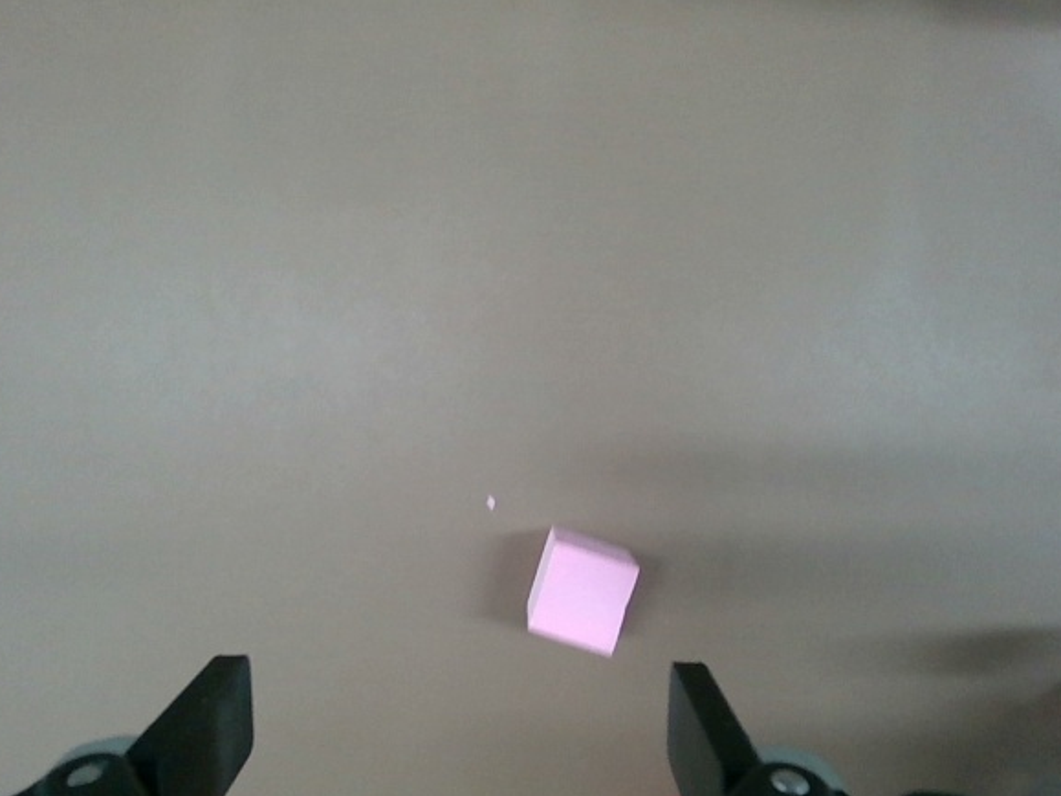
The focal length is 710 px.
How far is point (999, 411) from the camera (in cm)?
53.5
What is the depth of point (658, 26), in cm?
52.1
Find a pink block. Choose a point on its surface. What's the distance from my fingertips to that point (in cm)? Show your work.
Where the fingertips would meet: pixel (461, 698), depth ≈ 16.4 cm
Pink block: pixel (587, 576), depth ≈ 47.9 cm
Forward = object depth − fingertip depth = 47.9 − 16.4 = 31.5 cm
Right of the fingertips ≈ 6.5 cm
Down from the fingertips ≈ 3.7 cm
Straight-line distance = √(forward² + right² + down²) = √(31.5² + 6.5² + 3.7²) = 32.4 cm
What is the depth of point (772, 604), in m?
0.540
